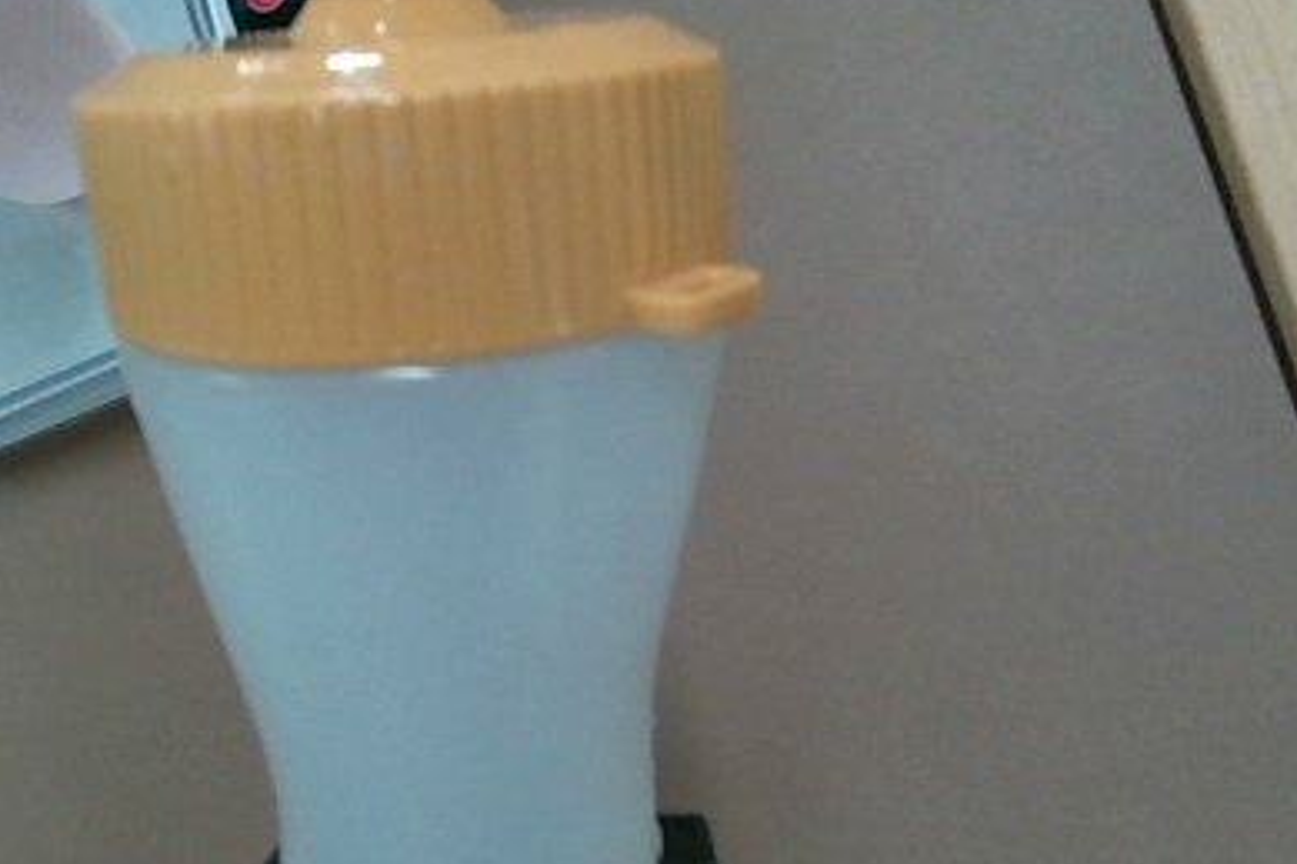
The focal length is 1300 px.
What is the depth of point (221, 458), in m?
0.094
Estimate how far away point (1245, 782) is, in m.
0.315
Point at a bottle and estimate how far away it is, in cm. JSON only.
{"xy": [425, 278], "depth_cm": 8.5}
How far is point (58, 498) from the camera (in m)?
0.391
